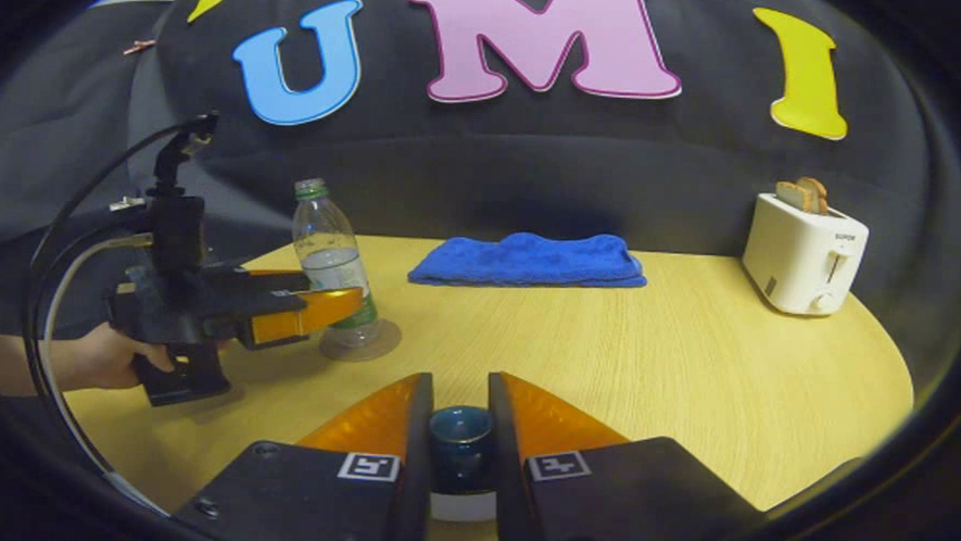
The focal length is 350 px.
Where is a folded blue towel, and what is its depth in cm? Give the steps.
Location: (530, 261)
Edge pixels: (422, 260), (637, 260)
Apparent span = 637 − 422 = 215 px
True span ≈ 34.8 cm
Distance from the camera = focal length × true span / apparent span = 350 × 34.8 / 215 = 56.7 cm
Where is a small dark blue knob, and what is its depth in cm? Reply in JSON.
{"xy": [459, 429], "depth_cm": 10.1}
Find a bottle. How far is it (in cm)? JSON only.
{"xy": [332, 261], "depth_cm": 32.6}
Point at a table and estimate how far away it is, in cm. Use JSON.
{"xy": [685, 375], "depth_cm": 27.7}
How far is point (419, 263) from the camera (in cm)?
61.8
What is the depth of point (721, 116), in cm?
37.3
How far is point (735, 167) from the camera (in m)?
0.41
